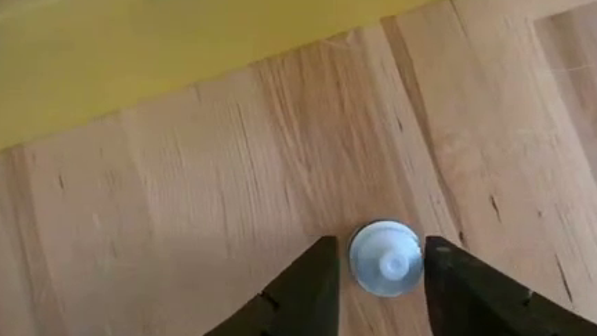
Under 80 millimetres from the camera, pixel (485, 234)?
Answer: No
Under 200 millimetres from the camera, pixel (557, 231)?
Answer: Yes
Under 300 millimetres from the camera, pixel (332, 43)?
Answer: Yes
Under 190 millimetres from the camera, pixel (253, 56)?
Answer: Yes
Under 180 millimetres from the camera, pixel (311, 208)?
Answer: Yes
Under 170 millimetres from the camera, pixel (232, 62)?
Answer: Yes
